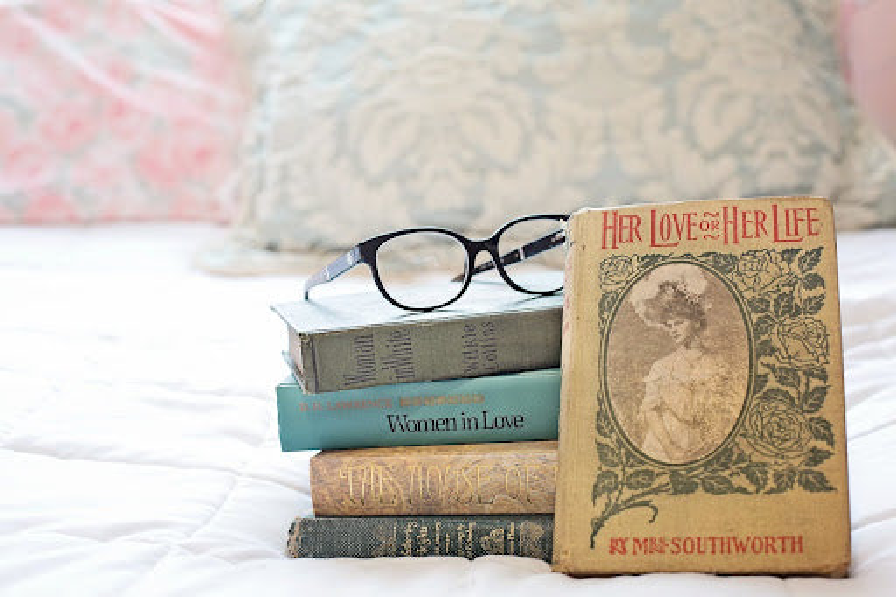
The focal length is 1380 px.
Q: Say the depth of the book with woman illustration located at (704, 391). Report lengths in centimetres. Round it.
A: 70 centimetres
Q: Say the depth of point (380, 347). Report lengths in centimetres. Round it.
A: 76 centimetres
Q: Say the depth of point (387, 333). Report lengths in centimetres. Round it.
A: 75 centimetres
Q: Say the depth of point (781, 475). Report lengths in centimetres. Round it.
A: 70 centimetres
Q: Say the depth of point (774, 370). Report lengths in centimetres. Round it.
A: 70 centimetres
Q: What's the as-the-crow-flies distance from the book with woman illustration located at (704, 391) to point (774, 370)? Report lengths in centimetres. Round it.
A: 4 centimetres
